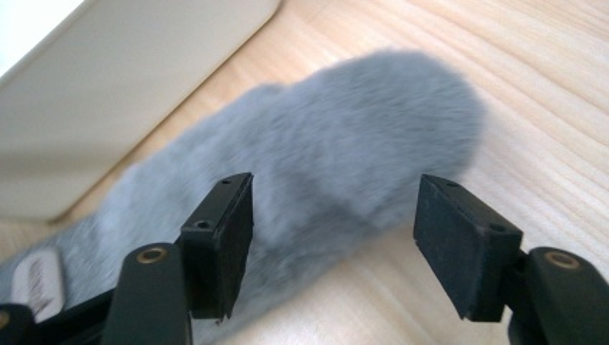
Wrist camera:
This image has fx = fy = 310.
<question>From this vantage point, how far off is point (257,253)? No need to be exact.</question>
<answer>14 centimeters</answer>
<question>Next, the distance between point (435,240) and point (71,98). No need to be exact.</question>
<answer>19 centimeters</answer>
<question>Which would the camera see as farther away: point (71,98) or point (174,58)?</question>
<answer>point (174,58)</answer>
